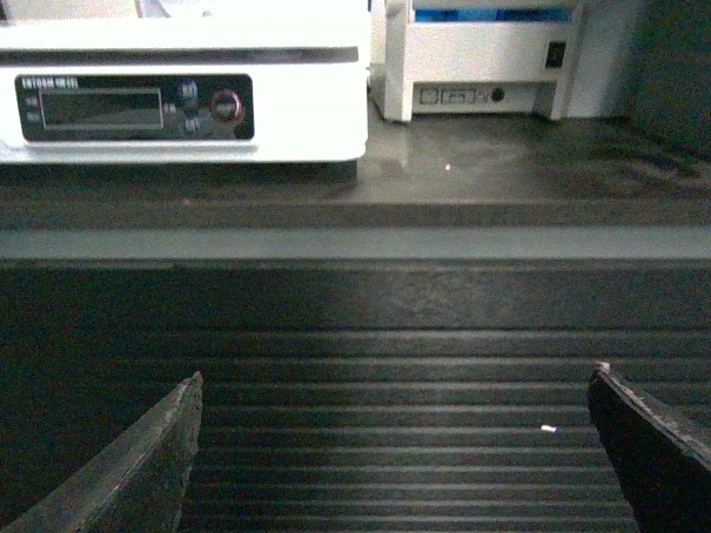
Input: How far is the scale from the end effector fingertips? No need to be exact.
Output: About 9 inches.
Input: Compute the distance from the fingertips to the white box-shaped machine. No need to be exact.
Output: About 16 inches.
